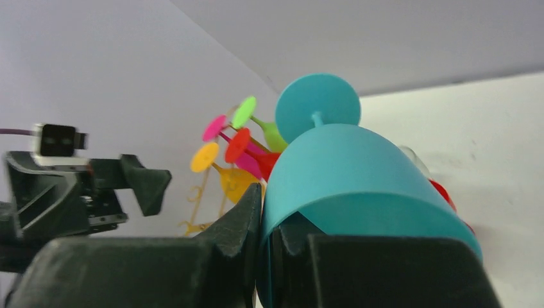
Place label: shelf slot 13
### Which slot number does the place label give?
Slot 13

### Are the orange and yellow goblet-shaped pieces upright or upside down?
Upside down

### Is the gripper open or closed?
The gripper looks closed on the teal object.

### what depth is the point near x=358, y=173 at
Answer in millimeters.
Estimated at 94 mm.

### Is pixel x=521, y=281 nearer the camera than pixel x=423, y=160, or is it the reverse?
Pretty sure it's pixel x=521, y=281.

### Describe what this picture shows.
A black gripper is at a teal goblet-shaped object above a white surface, with more colourful goblet-shaped pieces behind it and a blurry dark robot part on the left.

